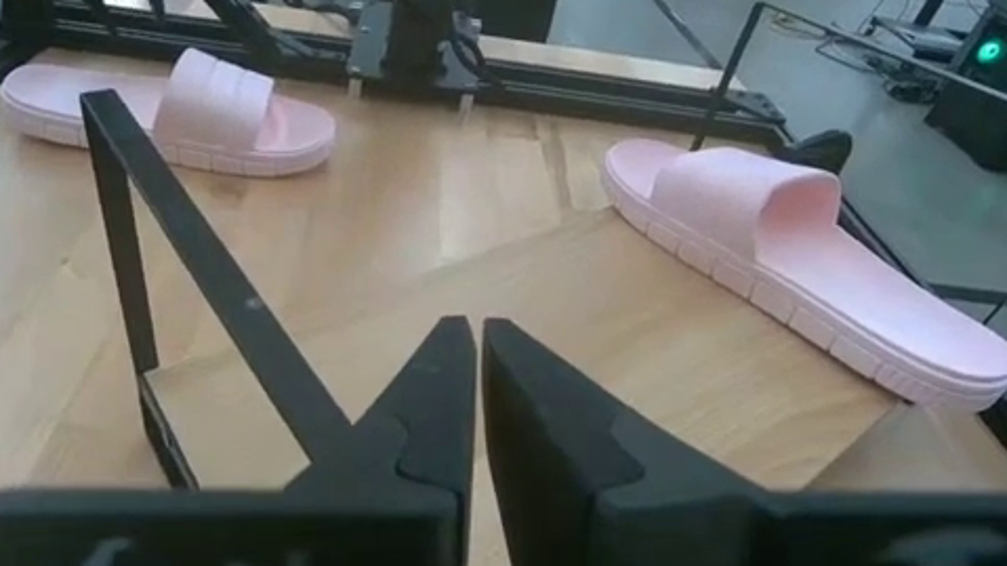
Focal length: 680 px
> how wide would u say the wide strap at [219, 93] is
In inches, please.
2.7 inches.
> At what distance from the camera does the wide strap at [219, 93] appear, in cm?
48.0 centimeters.
